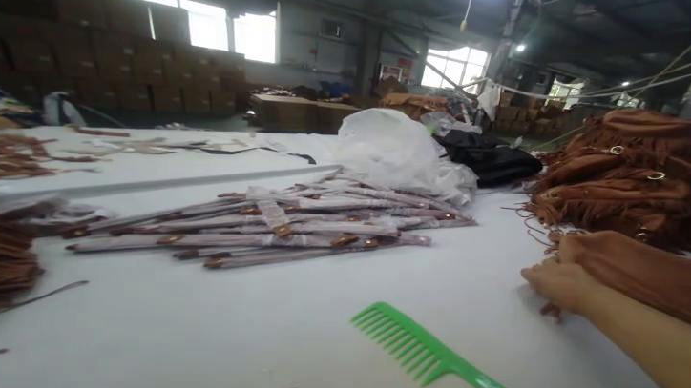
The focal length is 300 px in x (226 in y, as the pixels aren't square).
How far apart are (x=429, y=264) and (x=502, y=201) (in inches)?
19.01

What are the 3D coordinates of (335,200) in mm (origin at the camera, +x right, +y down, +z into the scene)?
(-19, 18, 722)

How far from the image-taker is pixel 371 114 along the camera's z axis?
30.41 inches

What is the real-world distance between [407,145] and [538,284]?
1.672 feet

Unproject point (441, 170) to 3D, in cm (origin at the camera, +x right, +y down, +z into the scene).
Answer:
(26.5, -8.7, 80.3)

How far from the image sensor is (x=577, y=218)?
0.708 m

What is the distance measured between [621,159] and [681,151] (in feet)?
0.463

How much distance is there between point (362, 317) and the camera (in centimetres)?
42.0

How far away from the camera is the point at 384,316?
1.363 ft

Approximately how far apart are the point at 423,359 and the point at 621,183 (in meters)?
0.771

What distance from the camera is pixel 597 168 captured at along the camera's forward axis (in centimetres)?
74.0

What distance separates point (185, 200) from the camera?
2.381 ft

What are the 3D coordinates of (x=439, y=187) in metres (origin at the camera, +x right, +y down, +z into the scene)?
(0.254, -0.022, 0.792)

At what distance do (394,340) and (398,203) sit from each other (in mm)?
422

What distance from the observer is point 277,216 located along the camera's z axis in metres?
0.629

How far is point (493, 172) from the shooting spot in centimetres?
99.8

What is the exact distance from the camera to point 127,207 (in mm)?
683
